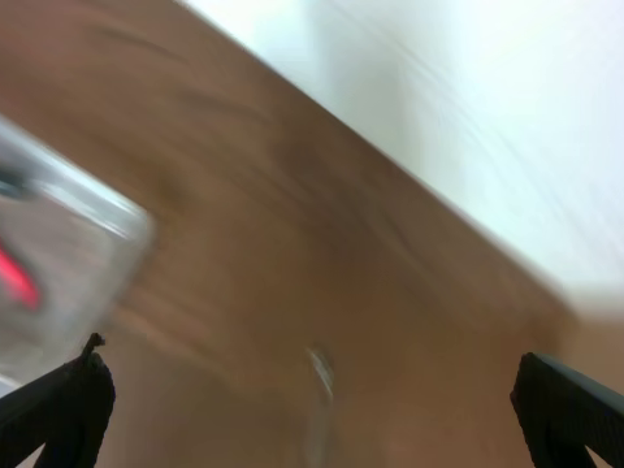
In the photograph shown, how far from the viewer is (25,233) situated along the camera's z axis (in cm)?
38.6

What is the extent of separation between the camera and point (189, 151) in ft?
1.53

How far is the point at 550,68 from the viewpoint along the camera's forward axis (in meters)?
0.37

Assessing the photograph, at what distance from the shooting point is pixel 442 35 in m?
0.38

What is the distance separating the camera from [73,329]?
1.285ft

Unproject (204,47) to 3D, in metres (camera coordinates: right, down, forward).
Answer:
(-0.127, -0.220, 0.494)

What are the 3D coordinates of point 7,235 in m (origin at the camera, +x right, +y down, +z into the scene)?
(-0.278, 0.002, 0.380)

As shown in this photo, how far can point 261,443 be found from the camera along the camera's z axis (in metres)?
0.45

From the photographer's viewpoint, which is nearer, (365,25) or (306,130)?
(365,25)

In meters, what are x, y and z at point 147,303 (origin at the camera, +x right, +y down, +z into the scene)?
(-0.166, 0.070, 0.423)

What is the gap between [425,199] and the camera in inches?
23.71

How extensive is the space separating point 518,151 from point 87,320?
480mm

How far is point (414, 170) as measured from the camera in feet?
1.92

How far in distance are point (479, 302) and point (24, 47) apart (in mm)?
635

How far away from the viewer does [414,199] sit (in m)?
0.59

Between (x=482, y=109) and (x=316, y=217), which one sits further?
(x=316, y=217)

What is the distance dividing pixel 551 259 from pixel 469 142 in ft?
0.84

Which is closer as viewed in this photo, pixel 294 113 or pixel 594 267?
pixel 294 113

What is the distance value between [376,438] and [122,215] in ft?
1.28

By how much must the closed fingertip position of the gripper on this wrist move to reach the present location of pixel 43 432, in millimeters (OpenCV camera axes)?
(-47, 1, -21)

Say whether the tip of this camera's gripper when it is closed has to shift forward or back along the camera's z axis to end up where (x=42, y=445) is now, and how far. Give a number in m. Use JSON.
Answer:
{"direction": "back", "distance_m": 0.019}

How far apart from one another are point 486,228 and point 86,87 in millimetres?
547

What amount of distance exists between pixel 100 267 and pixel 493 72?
1.371 ft

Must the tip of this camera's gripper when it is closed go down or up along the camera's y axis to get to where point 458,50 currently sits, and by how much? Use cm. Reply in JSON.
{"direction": "up", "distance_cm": 20.3}

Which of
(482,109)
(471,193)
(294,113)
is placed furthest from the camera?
(471,193)

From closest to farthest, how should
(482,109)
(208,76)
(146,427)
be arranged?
1. (146,427)
2. (482,109)
3. (208,76)

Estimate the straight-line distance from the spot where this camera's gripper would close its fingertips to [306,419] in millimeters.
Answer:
419
